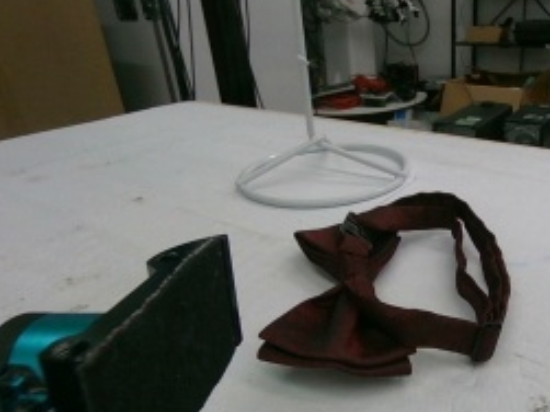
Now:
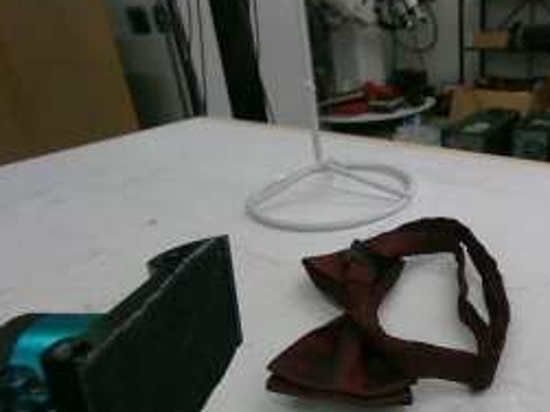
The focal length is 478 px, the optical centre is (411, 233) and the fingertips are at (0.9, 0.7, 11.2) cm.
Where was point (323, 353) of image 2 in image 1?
[317, 323]
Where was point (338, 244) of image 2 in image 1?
[332, 219]
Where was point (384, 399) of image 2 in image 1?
[382, 369]
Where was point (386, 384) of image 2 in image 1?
[384, 353]
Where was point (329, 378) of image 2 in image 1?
[324, 346]
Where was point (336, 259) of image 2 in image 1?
[330, 232]
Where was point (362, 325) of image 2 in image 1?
[358, 294]
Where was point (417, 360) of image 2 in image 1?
[416, 329]
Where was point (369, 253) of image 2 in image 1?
[364, 226]
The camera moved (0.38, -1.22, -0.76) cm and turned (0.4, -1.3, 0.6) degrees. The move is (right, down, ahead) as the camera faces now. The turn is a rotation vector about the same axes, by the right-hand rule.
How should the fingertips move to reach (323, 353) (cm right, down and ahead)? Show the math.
Match in image 1: (317, 323)
Lens distortion: small
Without the rotation = (317, 323) rotated by (-0.4, 1.3, -0.6) degrees = (329, 327)
Parallax in y = 327 - 353 = -26 px
Pixels from centre = 327 - 233 = 94 px
Depth = (focal length * move down - pixels from centre * move ahead) / parallax = (478 * (-1.22) - 94 * (-0.76)) / (-26) = (-583.16 - (-71.44)) / (-26) = -511.72 / (-26) = 19.7 cm
Right of the camera = (x - centre x) * depth / focal length = (323 - 411) * 19.7 / 478 = -3.6 cm
Down from the camera = (y - centre y) * depth / focal length = (353 - 233) * 19.7 / 478 = 4.9 cm
Offset = (right, down, depth) - fingertips = (-3.6, 4.9, 19.7) - (0.9, 0.7, 11.2) = (-4.5, 4.2, 8.5) cm
If I closed now, would that point be between the fingertips? no
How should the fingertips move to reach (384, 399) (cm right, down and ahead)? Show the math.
Match in image 1: (382, 369)
Lens distortion: small
Without the rotation = (382, 369) rotated by (-0.4, 1.3, -0.6) degrees = (394, 373)
Parallax in y = 373 - 399 = -26 px
Pixels from centre = 373 - 233 = 140 px
Depth = (focal length * move down - pixels from centre * move ahead) / parallax = (478 * (-1.22) - 140 * (-0.76)) / (-26) = (-583.16 - (-106.4)) / (-26) = -476.76 / (-26) = 18.3 cm
Right of the camera = (x - centre x) * depth / focal length = (384 - 411) * 18.3 / 478 = -1.0 cm
Down from the camera = (y - centre y) * depth / focal length = (399 - 233) * 18.3 / 478 = 6.4 cm
Offset = (right, down, depth) - fingertips = (-1.0, 6.4, 18.3) - (0.9, 0.7, 11.2) = (-1.9, 5.7, 7.1) cm
If I closed now, would that point be between the fingertips? no
